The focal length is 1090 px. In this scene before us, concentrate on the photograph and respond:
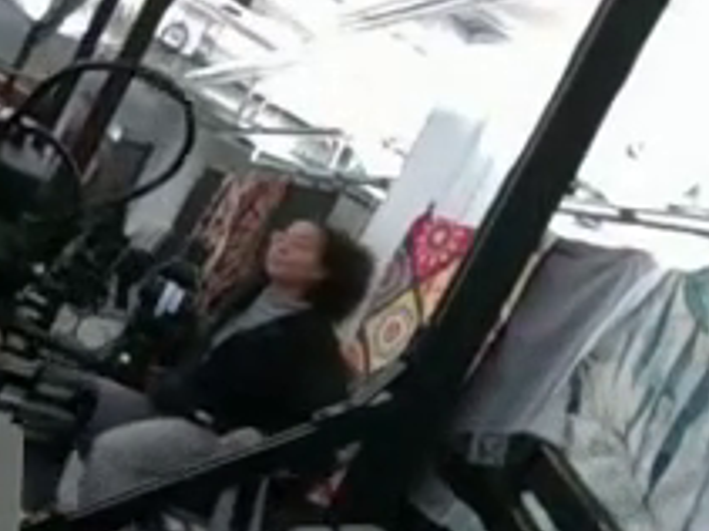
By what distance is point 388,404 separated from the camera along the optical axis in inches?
31.04

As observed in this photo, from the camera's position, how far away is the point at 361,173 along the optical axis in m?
4.809

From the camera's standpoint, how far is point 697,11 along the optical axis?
12.583 ft

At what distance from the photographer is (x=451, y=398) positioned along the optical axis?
0.797 meters

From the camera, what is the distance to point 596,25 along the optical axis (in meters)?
0.810

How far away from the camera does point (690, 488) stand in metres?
2.867

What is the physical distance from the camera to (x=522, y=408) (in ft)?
12.399

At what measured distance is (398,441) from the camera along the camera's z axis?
79.2 cm

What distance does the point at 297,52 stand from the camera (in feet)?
15.571
